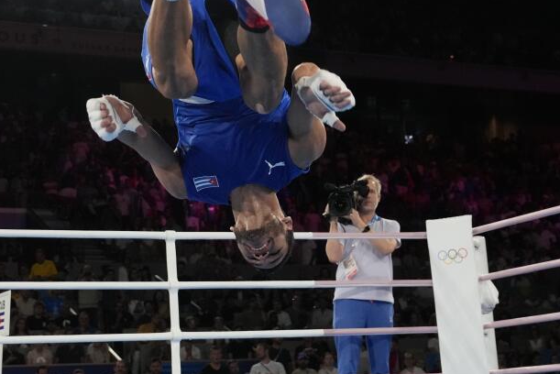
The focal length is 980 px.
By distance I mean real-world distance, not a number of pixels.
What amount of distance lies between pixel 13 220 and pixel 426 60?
748 centimetres

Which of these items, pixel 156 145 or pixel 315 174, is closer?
pixel 156 145

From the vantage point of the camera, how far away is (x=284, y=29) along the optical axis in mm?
3038

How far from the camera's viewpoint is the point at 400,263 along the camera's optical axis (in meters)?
12.3

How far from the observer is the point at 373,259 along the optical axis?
5028 millimetres

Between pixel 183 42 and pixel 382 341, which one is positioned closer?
pixel 183 42

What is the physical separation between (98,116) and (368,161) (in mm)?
11425

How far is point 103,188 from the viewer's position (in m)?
12.6

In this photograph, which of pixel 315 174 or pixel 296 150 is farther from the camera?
pixel 315 174

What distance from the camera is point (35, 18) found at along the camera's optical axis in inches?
544

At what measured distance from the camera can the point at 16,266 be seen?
10.3 metres

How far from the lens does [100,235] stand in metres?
4.64

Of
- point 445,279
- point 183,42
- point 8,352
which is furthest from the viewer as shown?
point 8,352

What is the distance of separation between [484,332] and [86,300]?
6.31 m

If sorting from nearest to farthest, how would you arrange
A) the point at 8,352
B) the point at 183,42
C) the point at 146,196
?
the point at 183,42, the point at 8,352, the point at 146,196

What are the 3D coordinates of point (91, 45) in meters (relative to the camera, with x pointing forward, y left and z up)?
(14.06, 2.74, 2.05)

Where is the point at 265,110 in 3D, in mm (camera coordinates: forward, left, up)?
(3608, 54, 283)

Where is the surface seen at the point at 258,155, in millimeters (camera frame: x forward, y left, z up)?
(3761, 85, 122)

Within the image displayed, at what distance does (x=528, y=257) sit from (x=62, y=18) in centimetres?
734

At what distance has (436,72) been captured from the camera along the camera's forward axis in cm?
1644

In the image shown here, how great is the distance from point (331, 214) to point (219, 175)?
2.72ft

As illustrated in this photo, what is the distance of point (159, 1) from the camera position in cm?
330

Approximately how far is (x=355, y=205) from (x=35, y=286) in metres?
1.55
